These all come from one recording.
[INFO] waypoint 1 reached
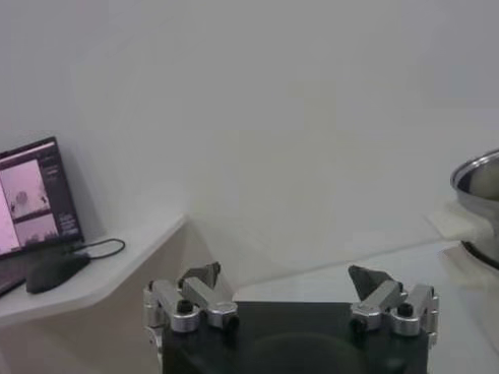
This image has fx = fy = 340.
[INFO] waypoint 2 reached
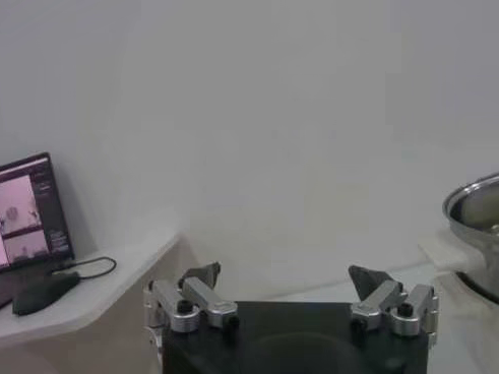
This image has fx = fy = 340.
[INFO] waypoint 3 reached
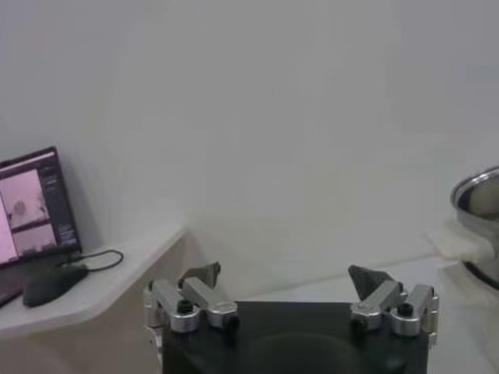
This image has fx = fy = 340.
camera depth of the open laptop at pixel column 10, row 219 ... 827 mm
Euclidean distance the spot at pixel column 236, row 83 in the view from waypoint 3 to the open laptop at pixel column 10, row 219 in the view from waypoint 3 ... 627 mm
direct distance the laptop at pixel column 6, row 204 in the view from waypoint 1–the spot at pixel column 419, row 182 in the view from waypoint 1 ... 947 mm
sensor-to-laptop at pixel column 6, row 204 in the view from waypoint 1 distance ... 833 mm
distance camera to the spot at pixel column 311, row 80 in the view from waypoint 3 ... 671 mm
